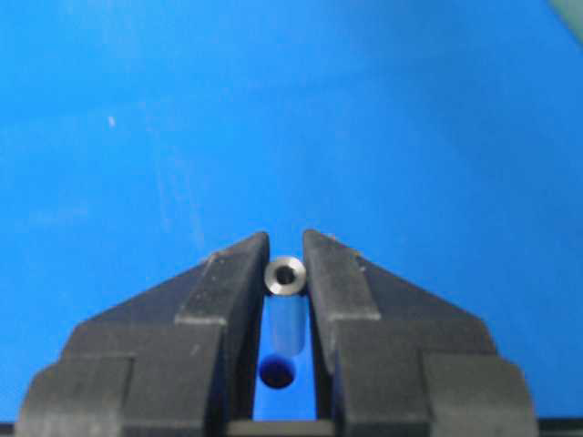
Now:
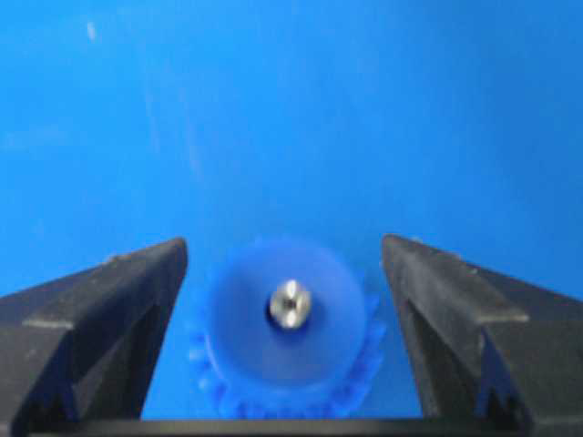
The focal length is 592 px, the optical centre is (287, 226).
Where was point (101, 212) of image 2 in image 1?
[117, 284]
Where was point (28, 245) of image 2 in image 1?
[54, 313]
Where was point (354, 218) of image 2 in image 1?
hidden
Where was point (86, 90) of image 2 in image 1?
[105, 174]
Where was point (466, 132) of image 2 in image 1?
[436, 213]
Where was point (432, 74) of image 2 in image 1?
[407, 160]
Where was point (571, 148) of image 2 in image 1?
[528, 229]
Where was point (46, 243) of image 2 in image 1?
[70, 311]
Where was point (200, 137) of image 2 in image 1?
[204, 216]
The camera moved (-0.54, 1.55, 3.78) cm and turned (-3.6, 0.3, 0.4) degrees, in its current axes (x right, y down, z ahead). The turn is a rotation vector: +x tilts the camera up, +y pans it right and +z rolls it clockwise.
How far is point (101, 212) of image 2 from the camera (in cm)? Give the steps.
In image 1: (117, 284)
Lens distortion: small
With the camera's turn undone = (117, 284) rotated by (3.6, -0.3, -0.4) degrees = (115, 248)
Shift in y = 248 - 212 = 36 px
Pixels from centre = 248 - 226 = 22 px
Depth = (focal length × move down - pixels from centre × move ahead) / shift = (592 × 1.55 - 22 × 3.78) / 36 = (917.6 - 83.16) / 36 = 834.44 / 36 = 23.2 cm
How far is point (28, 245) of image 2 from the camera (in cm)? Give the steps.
In image 1: (54, 313)
Lens distortion: small
With the camera's turn undone = (54, 313) rotated by (3.6, -0.3, -0.4) degrees = (53, 277)
Shift in y = 277 - 245 = 32 px
Pixels from centre = 277 - 226 = 51 px
Depth = (focal length × move down - pixels from centre × move ahead) / shift = (592 × 1.55 - 51 × 3.78) / 32 = (917.6 - 192.78) / 32 = 724.82 / 32 = 22.7 cm
